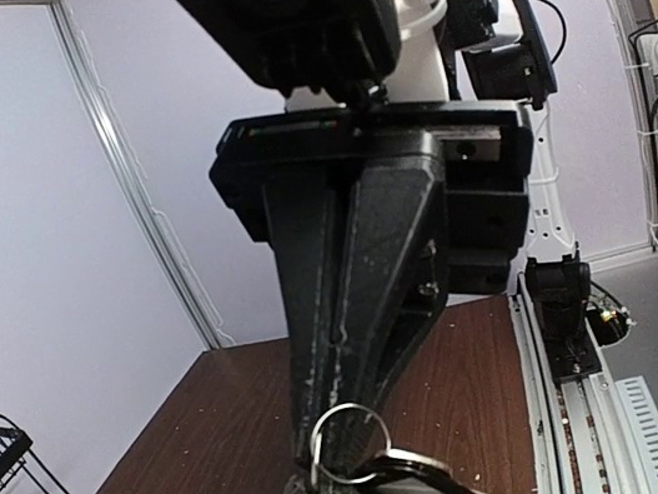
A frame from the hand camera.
Estimate the distance that separates the spot at pixel [608, 432] and the spot at pixel [440, 64]. I need it in centimeters. Answer: 44.5 cm
how far away is the spot at pixel [95, 25] from the camera in this shot
I need it in centimeters. Answer: 75.5 cm
Which object lies further away from the lens, the spot at pixel [440, 64] or the spot at pixel [608, 432]? Answer: the spot at pixel [608, 432]
What's the camera depth reading for the spot at pixel [432, 414] in centimeters? Answer: 52.2 cm
Camera-wise, the spot at pixel [256, 146] or the spot at pixel [11, 283], which is closer? Answer: the spot at pixel [256, 146]
How far does the spot at pixel [81, 449] lie from the point of view of this shot in centimeters? Answer: 59.4 cm
